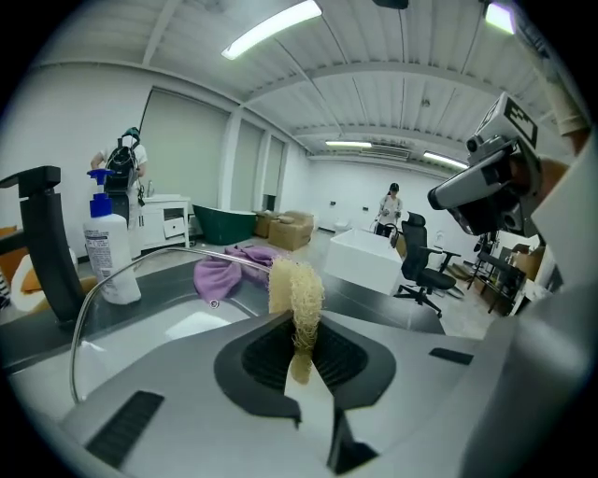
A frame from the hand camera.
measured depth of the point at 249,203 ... 3.361 m
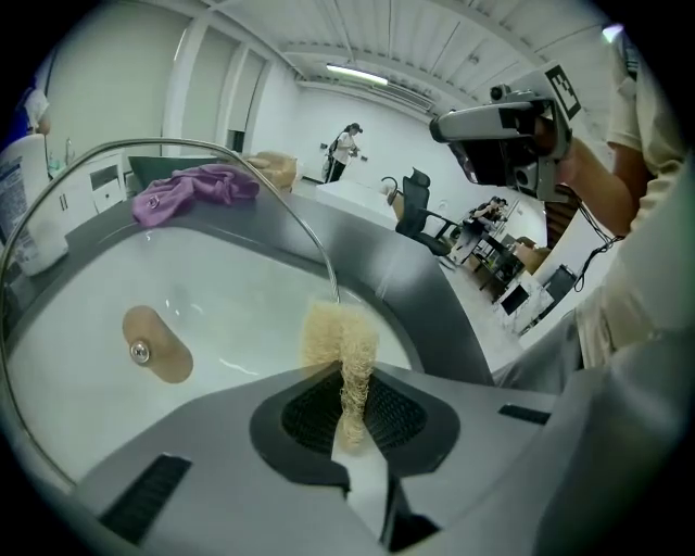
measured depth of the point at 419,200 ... 1.696 m
